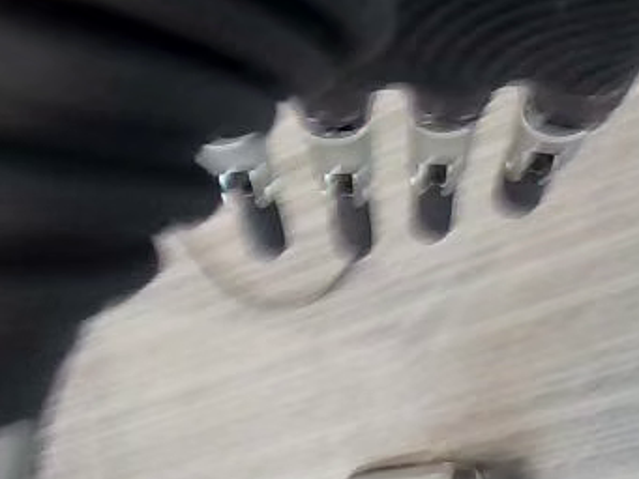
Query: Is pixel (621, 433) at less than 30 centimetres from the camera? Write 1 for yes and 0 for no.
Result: 0
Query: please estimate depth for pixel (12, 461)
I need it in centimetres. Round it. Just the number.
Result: 8
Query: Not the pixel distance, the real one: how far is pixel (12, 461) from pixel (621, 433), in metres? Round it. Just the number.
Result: 0.58
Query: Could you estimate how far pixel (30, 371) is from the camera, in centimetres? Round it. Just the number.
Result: 6
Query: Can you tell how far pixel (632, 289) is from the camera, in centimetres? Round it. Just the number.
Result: 56
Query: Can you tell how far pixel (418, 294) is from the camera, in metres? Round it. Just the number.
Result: 0.64
